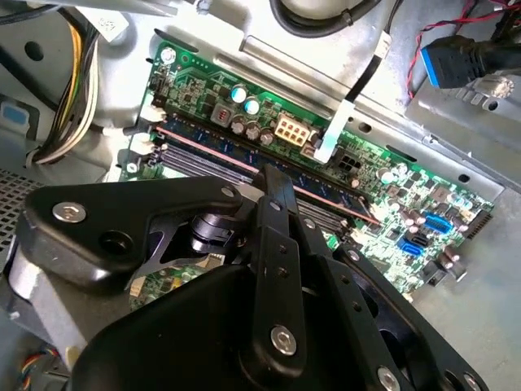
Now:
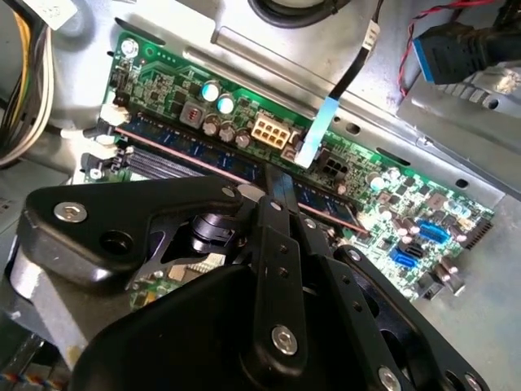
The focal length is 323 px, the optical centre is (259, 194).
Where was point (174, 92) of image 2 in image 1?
[205, 95]
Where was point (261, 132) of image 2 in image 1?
[283, 131]
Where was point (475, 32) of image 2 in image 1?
[475, 44]
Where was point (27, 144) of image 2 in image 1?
[73, 142]
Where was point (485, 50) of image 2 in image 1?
[484, 60]
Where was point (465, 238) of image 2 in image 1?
[466, 228]
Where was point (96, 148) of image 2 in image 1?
[136, 145]
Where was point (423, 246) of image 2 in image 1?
[428, 236]
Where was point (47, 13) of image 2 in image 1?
[104, 27]
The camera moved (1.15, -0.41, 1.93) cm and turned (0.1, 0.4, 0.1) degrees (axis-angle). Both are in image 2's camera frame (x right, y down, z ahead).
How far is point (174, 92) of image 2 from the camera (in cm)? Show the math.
Same point in image 1: (205, 95)
Lens distortion: small
Without the rotation = (205, 95) rotated by (-0.1, -0.4, -0.1) degrees = (203, 96)
Shift in x = 203 - 174 = 29 px
Pixels from centre = 203 - 259 = -56 px
Depth = (focal length * move right - pixels from centre * move ahead) / shift = (323 * 1.15 - (-56) * 1.93) / 29 = (371.45 - (-108.08)) / 29 = 479.53 / 29 = 16.5 cm
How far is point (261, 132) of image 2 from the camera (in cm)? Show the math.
Same point in image 1: (283, 131)
Lens distortion: small
Without the rotation = (283, 131) rotated by (-0.1, -0.4, -0.1) degrees = (281, 132)
Shift in x = 281 - 261 = 20 px
Pixels from centre = 281 - 259 = 22 px
Depth = (focal length * move right - pixels from centre * move ahead) / shift = (323 * 1.15 - 22 * 1.93) / 20 = (371.45 - 42.46) / 20 = 328.99 / 20 = 16.4 cm
